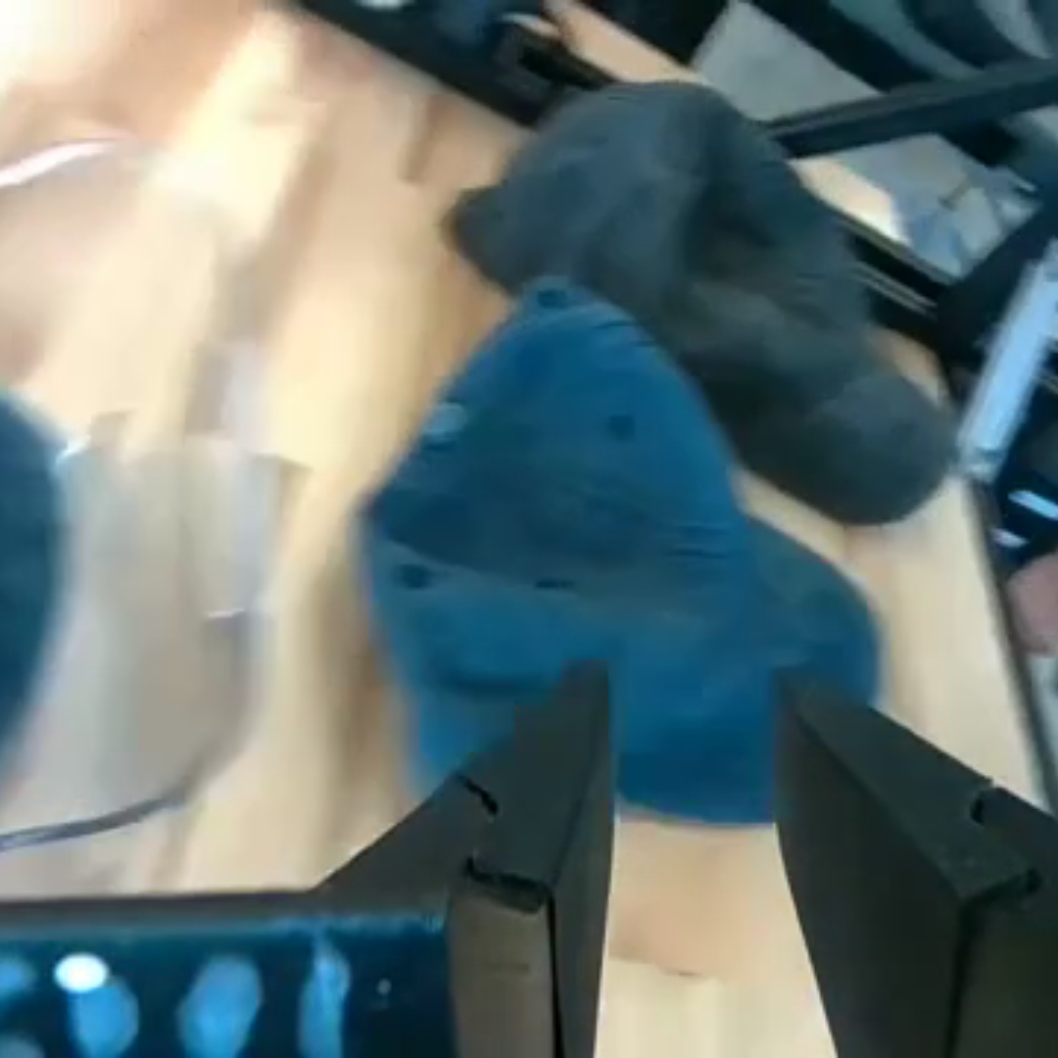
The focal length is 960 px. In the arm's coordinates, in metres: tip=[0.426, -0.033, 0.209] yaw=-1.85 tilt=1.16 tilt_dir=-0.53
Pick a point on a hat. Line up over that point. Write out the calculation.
Hat: at (650, 204)
Spot straight below the gripper: below the image
Offset right in the image: about 0.060 m
Offset up in the image: about 0.329 m
Image right, in the arm's axes = (cos(yaw), sin(yaw)) = (cos(-1.85), sin(-1.85)) = (-0.276, -0.961)
Image up, in the arm's axes = (-sin(yaw), cos(yaw)) = (0.961, -0.276)
Move = offset right * image right + offset up * image up = 0.060 * (-0.276, -0.961) + 0.329 * (0.961, -0.276) = (0.300, -0.148) m
Goal = tip + move = (0.426, -0.033) + (0.300, -0.148) = (0.726, -0.181) m
Length of the move = sqrt(0.300^2 + (-0.148)^2) = 0.335 m
Lined up before the move (within 0.02 m)? 0.335 >= 0.02, so no
